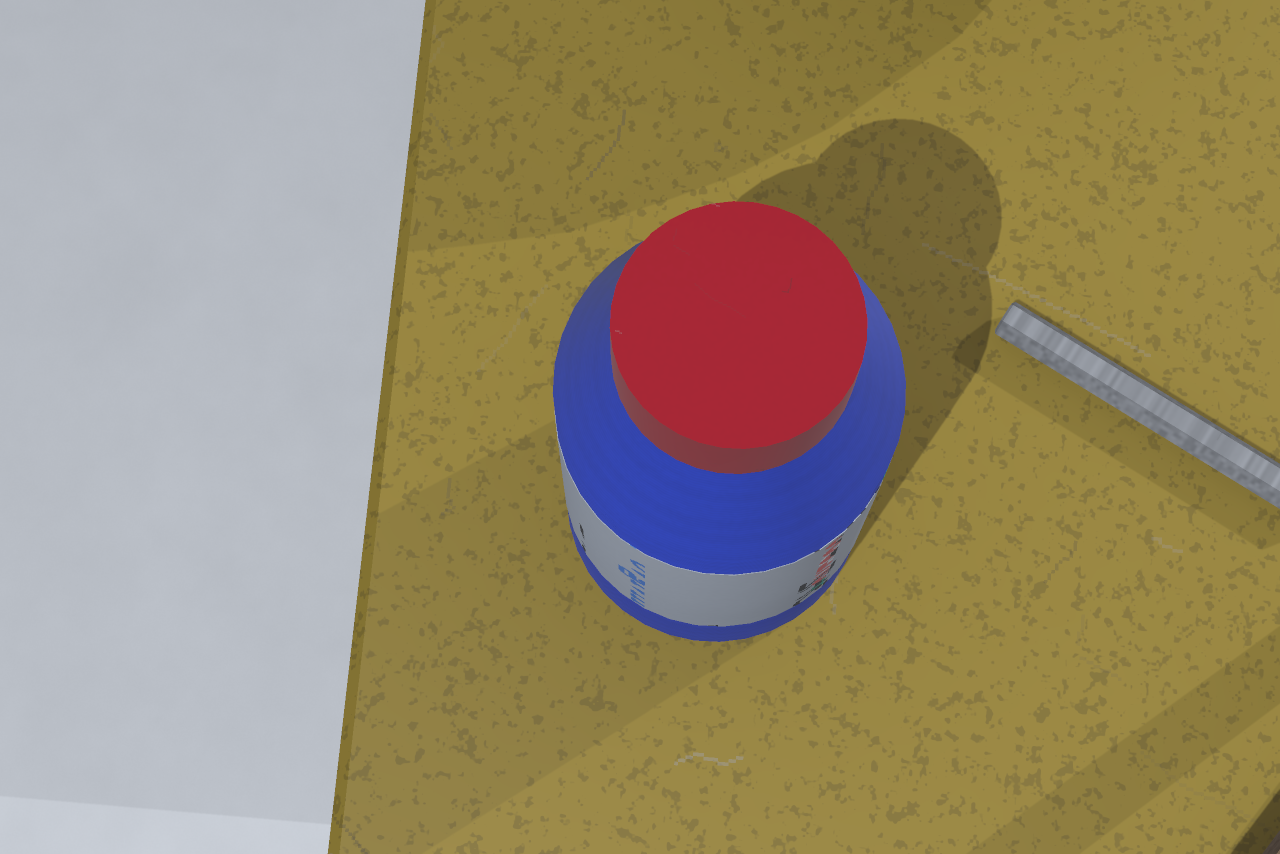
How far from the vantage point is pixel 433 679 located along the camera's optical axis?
0.367 meters

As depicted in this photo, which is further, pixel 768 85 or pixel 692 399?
pixel 768 85

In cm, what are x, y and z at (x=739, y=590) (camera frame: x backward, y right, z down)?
(-32.6, 1.3, 2.2)

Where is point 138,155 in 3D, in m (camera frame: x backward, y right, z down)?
(-1.246, -0.257, -0.139)

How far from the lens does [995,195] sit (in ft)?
1.267

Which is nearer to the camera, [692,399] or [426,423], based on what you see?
[692,399]

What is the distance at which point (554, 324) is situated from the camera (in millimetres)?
381

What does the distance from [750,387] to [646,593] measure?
6.8cm

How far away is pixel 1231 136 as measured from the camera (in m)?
0.388

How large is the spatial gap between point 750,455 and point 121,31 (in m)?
1.041

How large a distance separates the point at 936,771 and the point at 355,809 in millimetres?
87

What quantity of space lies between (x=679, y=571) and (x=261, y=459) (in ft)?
2.991

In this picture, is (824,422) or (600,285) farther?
(600,285)

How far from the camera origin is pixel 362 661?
36.8 cm

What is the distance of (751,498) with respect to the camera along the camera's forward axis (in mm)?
296

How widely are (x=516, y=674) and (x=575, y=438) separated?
2.84 inches

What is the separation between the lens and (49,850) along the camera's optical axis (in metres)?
1.161

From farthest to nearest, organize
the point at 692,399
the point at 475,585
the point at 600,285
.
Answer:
the point at 475,585 → the point at 600,285 → the point at 692,399

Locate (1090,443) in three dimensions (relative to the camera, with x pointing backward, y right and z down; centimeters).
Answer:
(-37.6, 7.0, 0.3)

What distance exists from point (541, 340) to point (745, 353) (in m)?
0.102

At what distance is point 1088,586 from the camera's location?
371 millimetres

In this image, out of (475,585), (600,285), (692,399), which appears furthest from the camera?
(475,585)

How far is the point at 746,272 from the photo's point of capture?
28.4 cm
